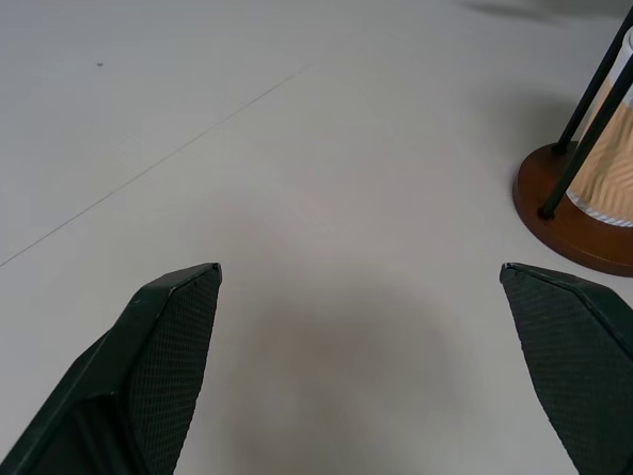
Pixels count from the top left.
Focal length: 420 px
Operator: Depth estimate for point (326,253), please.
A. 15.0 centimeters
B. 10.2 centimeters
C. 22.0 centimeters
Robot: C. 22.0 centimeters
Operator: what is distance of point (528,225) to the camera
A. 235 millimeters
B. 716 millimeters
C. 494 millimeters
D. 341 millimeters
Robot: A. 235 millimeters
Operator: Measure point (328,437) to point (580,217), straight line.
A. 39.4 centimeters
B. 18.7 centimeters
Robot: B. 18.7 centimeters
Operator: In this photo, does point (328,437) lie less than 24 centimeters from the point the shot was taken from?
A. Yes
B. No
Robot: A. Yes
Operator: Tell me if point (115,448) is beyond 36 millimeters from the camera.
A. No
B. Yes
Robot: B. Yes
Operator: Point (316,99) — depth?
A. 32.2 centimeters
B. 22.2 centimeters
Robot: A. 32.2 centimeters
